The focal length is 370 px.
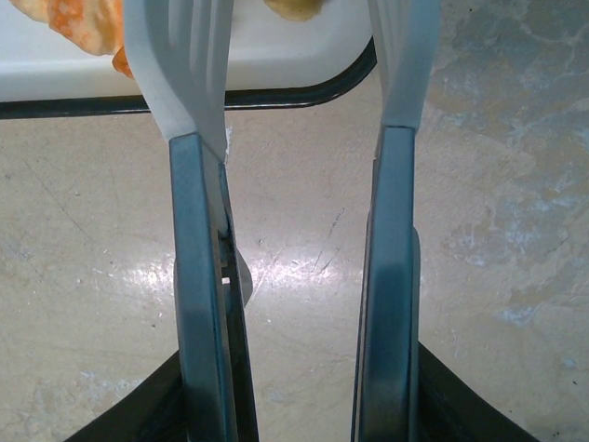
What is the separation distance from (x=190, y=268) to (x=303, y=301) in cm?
16.0

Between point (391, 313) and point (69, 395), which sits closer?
point (391, 313)

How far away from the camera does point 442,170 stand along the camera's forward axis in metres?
0.189

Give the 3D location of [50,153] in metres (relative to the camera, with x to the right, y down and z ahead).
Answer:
(-0.141, -0.039, 0.210)

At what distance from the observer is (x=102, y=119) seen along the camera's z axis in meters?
0.200

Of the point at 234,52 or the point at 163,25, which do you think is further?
the point at 234,52

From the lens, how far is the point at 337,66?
171mm

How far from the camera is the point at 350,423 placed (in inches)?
9.92

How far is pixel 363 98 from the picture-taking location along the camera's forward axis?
18.1cm

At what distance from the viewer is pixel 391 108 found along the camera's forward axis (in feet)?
0.235

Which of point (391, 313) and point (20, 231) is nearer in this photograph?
point (391, 313)

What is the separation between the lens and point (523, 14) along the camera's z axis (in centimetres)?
16.2

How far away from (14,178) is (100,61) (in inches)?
3.76

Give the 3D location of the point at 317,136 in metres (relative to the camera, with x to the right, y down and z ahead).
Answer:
(0.012, -0.044, 0.190)

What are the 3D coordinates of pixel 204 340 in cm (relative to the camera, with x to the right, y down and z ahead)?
(-1.7, 2.2, 6.8)

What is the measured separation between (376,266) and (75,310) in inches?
9.75

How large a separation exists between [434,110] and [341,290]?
112mm

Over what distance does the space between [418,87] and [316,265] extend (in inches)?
6.02

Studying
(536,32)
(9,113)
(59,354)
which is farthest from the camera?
(59,354)

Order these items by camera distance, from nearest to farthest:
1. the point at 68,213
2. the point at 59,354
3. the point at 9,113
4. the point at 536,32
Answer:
the point at 536,32
the point at 9,113
the point at 68,213
the point at 59,354

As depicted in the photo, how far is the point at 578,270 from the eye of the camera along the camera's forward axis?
0.198 meters

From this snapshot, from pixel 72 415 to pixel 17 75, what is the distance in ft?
0.805

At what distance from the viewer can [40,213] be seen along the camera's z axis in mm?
224
